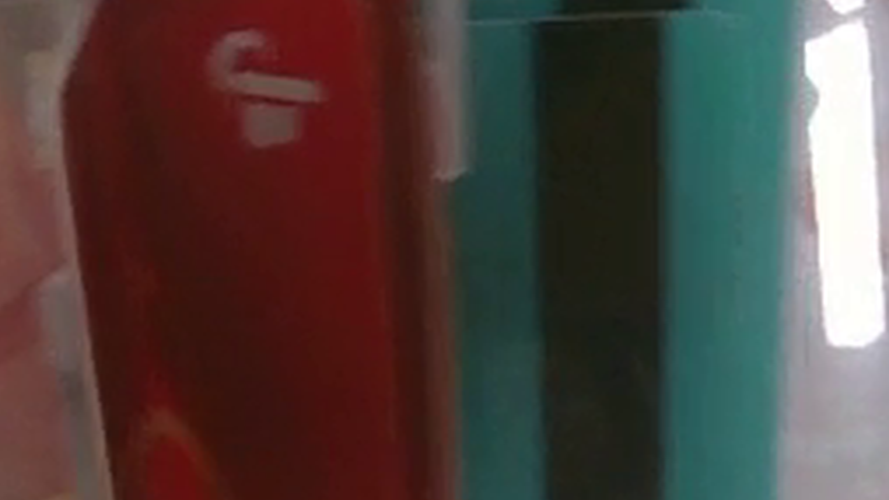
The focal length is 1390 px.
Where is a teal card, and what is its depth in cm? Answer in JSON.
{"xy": [614, 351], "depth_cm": 13.9}
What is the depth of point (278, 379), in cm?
12.8
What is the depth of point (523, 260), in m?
0.137
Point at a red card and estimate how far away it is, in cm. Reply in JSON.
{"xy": [264, 414], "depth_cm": 13.0}
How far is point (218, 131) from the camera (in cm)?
12.0
